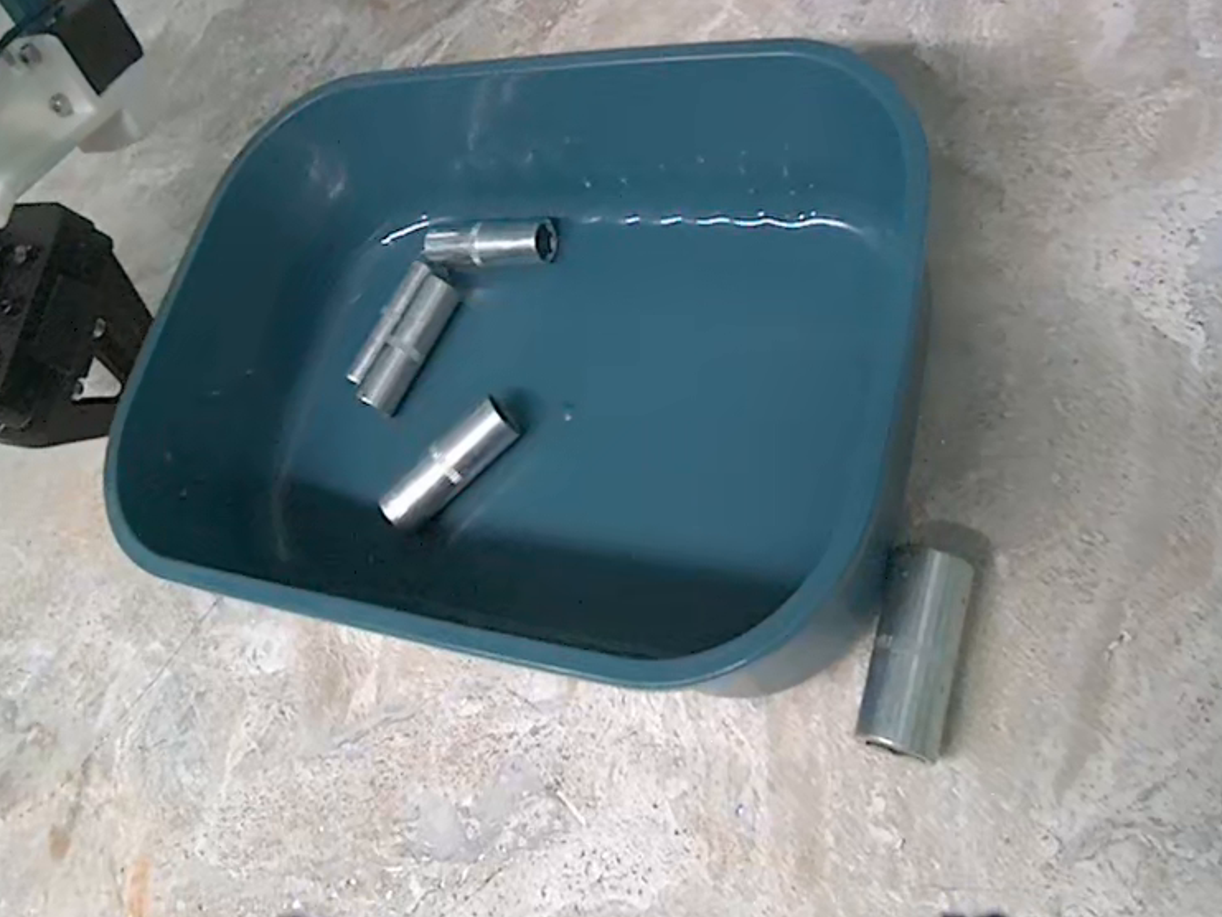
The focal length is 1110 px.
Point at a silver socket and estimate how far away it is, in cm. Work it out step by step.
Position in the image: (462, 454)
Endpoints: (388, 520), (505, 416)
Size in pixels = sqrt((505 - 388)**2 + (520 - 416)**2) = 157 px
True size ~ 4.7 cm
Depth = focal length * true size / size in pixels = 1110 * 4.7 / 157 = 33.2 cm
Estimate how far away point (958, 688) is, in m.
0.268
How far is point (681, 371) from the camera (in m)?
0.333
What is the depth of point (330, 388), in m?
0.390
